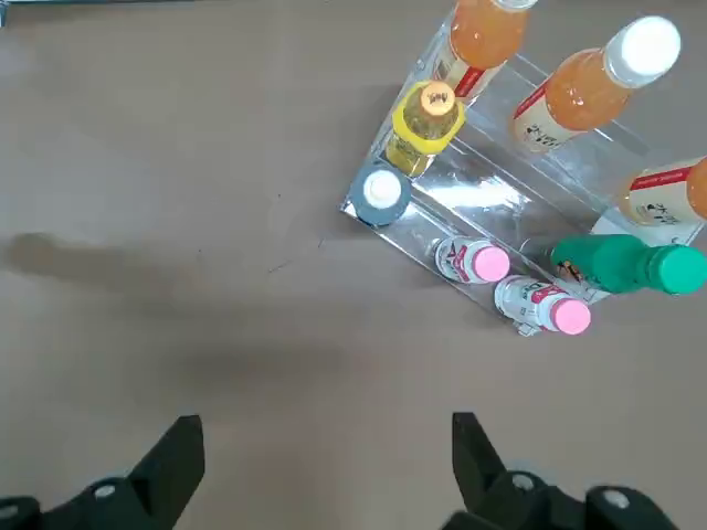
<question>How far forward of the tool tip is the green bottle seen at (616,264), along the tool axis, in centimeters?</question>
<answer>28.5 centimeters.</answer>
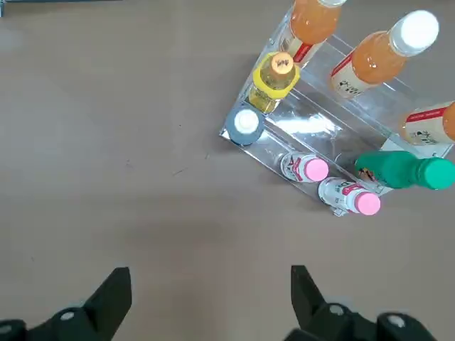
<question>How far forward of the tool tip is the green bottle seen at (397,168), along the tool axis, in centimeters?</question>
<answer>28.6 centimeters.</answer>
